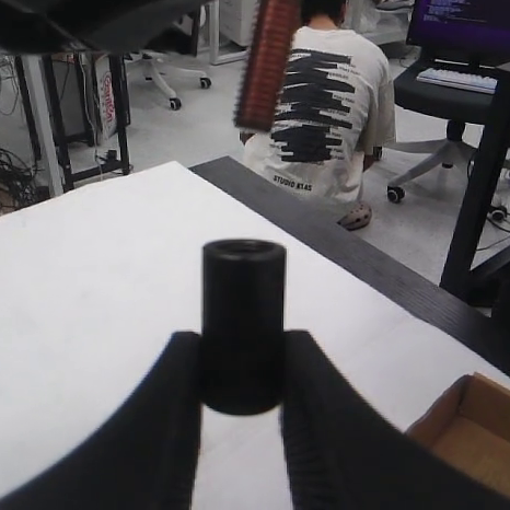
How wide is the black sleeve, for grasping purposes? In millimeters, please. 17 millimeters.
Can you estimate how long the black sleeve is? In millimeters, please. 36 millimeters.
